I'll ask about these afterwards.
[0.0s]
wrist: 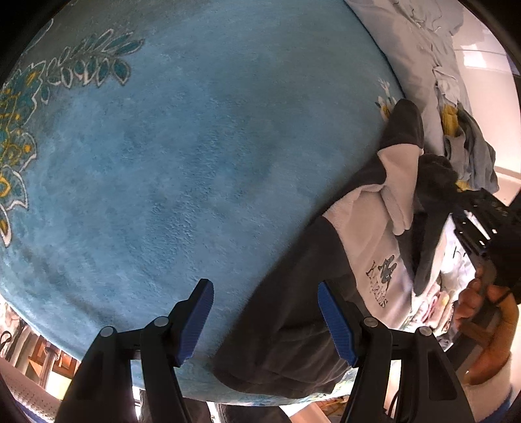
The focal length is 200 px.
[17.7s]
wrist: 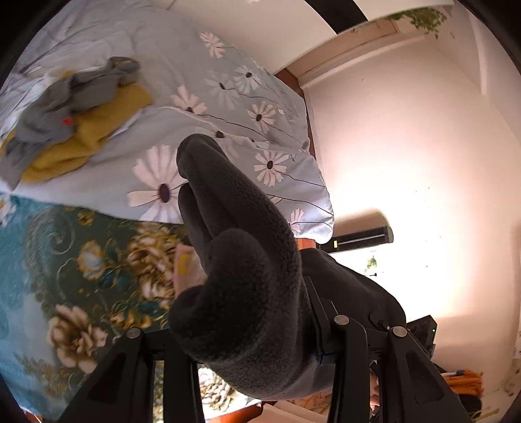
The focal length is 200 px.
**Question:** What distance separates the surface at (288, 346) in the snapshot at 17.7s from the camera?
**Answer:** ~66 mm.

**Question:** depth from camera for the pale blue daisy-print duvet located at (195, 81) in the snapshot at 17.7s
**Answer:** ~601 mm.

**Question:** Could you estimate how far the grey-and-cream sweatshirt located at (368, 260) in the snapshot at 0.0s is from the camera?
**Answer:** ~229 mm.

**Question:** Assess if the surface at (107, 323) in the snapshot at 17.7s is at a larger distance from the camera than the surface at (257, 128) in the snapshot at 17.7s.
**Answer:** No.

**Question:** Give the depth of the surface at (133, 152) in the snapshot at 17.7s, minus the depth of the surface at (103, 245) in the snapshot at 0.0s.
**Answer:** 281 mm.

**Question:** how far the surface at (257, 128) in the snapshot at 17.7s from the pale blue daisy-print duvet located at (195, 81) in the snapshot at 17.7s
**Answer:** ~333 mm.

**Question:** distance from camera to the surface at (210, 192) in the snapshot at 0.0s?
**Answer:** ~145 mm.

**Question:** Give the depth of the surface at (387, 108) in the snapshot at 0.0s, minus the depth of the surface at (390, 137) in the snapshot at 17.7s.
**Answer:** -1314 mm.

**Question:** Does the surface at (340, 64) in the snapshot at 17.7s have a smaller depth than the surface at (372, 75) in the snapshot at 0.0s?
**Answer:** No.

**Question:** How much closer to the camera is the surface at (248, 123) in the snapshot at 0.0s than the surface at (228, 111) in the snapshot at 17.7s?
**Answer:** 557 mm.

